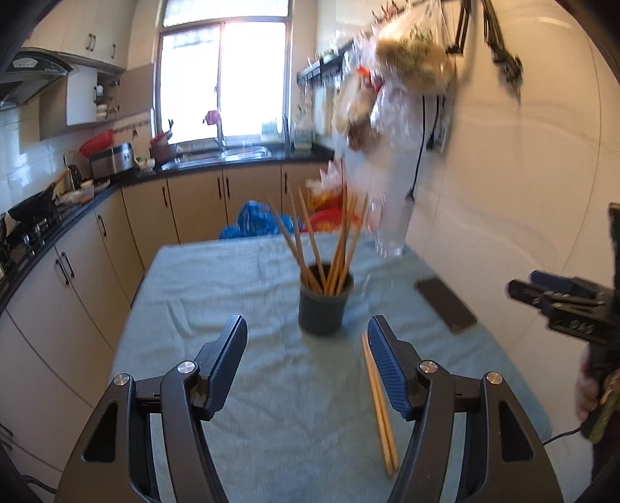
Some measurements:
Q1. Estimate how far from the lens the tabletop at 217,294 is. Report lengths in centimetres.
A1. 45.0

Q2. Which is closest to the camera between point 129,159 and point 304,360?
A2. point 304,360

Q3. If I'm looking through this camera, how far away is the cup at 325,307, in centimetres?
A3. 33.9

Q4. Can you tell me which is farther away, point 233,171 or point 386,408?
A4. point 233,171

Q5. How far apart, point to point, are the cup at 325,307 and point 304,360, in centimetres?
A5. 8.9

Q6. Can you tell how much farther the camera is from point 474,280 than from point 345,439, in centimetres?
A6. 31.7

